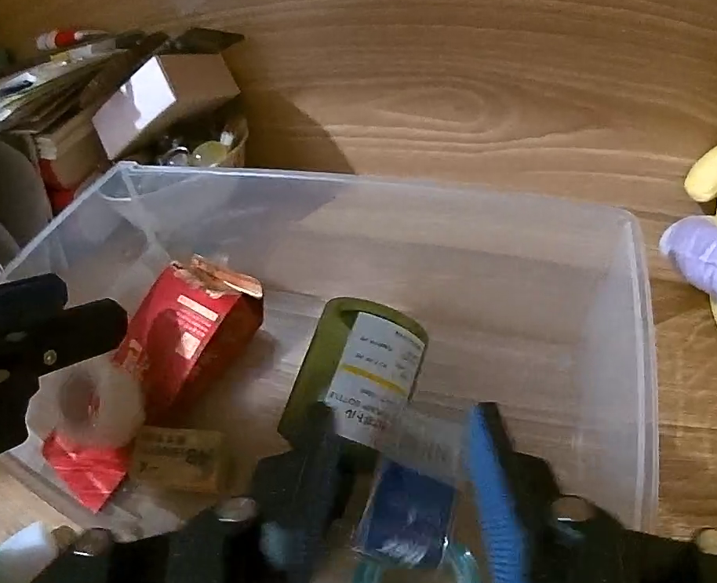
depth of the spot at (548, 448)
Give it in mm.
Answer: 173
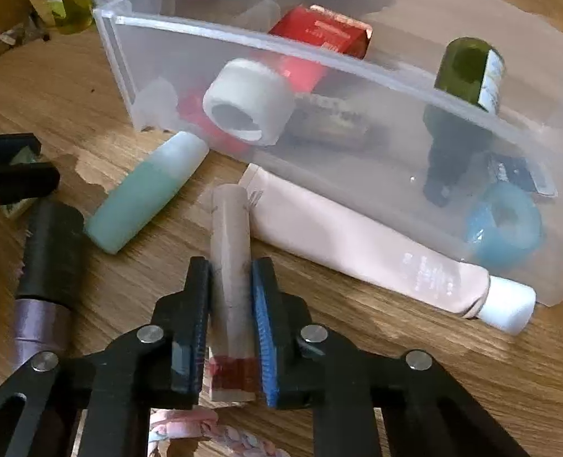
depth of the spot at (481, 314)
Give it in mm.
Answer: 118
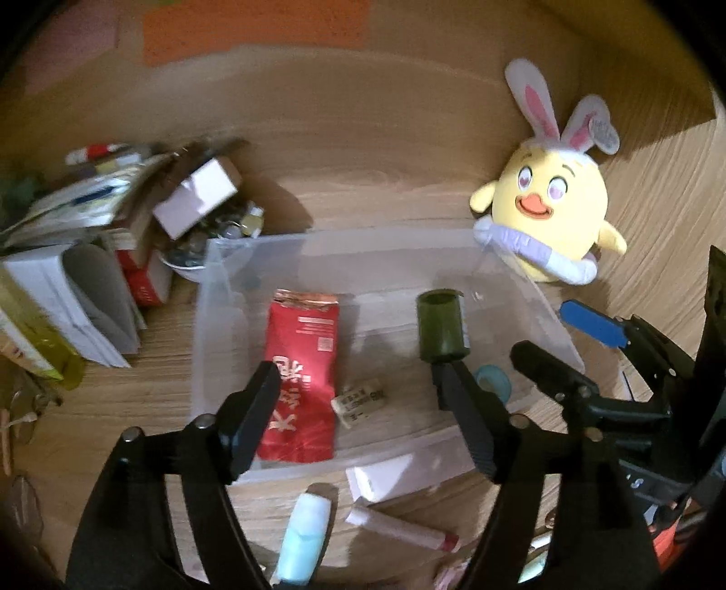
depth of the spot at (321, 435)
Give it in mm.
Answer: 174
